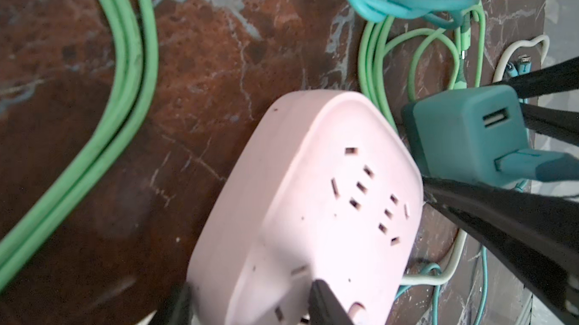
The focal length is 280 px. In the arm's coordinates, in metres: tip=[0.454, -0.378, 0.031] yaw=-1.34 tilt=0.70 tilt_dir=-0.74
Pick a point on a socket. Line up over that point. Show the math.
Socket: at (315, 213)
Going straight down, the gripper lands at: (246, 299)
Offset right in the picture ≈ 0.019 m
Offset up in the picture ≈ 0.027 m
Picture right, in the arm's axes = (cos(yaw), sin(yaw)) = (cos(-1.34), sin(-1.34)) = (0.229, -0.973)
Picture up, in the arm's axes = (-sin(yaw), cos(yaw)) = (0.973, 0.229)
Move = offset right × picture right + offset up × picture up = 0.019 × (0.229, -0.973) + 0.027 × (0.973, 0.229) = (0.031, -0.012) m
Goal = tip + move = (0.454, -0.378) + (0.031, -0.012) = (0.485, -0.390) m
Length of the move = √(0.031² + (-0.012)²) = 0.033 m
Already lined up (within 0.02 m)? 0.033 ≥ 0.02, so no
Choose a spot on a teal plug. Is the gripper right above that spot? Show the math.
Teal plug: at (464, 124)
Going straight down, the gripper lands at: (246, 299)
Offset right in the picture ≈ 0.094 m
Offset up in the picture ≈ 0.052 m
Picture right, in the arm's axes = (cos(yaw), sin(yaw)) = (cos(-1.34), sin(-1.34)) = (0.229, -0.973)
Picture up, in the arm's axes = (-sin(yaw), cos(yaw)) = (0.973, 0.229)
Move = offset right × picture right + offset up × picture up = 0.094 × (0.229, -0.973) + 0.052 × (0.973, 0.229) = (0.072, -0.080) m
Goal = tip + move = (0.454, -0.378) + (0.072, -0.080) = (0.526, -0.458) m
Length of the move = √(0.072² + (-0.080)²) = 0.108 m
Lined up (within 0.02 m)? 0.108 ≥ 0.02, so no
